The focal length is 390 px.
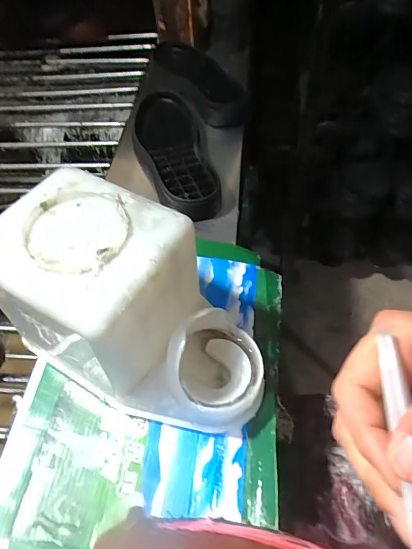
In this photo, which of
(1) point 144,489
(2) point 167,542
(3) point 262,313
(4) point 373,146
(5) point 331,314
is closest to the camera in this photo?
(2) point 167,542

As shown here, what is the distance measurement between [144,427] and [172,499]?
6.7cm

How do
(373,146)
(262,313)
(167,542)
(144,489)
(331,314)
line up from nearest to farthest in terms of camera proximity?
(167,542) < (144,489) < (262,313) < (373,146) < (331,314)

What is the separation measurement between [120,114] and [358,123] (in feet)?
1.875

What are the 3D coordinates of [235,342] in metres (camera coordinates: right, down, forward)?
(0.029, 0.067, 0.384)

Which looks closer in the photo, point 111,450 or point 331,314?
point 111,450

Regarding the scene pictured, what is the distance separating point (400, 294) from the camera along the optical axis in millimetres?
1328

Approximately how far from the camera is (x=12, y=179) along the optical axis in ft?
2.474

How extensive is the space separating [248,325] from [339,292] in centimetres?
91.0

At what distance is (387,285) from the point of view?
1.355 metres

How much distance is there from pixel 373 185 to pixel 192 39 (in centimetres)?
56.0

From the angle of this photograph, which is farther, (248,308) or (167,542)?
(248,308)

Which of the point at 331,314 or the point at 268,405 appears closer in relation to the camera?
the point at 268,405

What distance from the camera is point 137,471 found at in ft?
1.172

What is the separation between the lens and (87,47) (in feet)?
3.370

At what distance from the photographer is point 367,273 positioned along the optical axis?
1319mm

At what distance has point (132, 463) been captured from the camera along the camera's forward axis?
0.361 meters

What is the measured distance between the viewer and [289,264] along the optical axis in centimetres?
129.4

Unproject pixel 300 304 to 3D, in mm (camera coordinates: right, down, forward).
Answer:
(305, 98, 1263)

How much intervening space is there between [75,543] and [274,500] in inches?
6.67

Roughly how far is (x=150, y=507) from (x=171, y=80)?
0.716m

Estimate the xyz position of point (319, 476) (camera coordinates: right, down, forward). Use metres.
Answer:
(0.131, 0.233, 0.452)

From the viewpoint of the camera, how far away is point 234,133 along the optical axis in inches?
27.68
